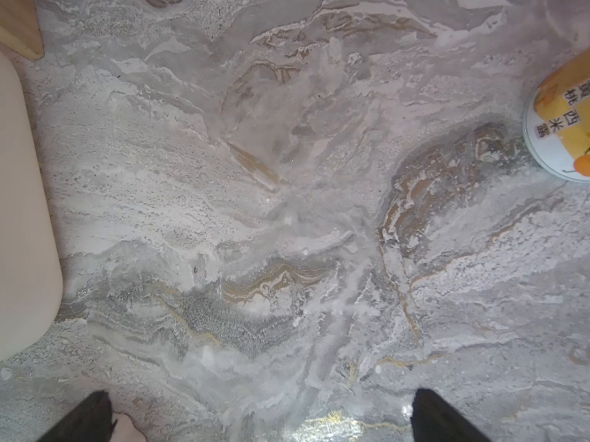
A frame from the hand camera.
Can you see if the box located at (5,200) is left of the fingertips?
yep
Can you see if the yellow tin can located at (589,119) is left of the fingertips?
nope
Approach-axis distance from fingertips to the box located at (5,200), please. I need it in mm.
132
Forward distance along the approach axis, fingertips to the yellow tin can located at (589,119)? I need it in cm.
10.9
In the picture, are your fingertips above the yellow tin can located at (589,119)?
nope
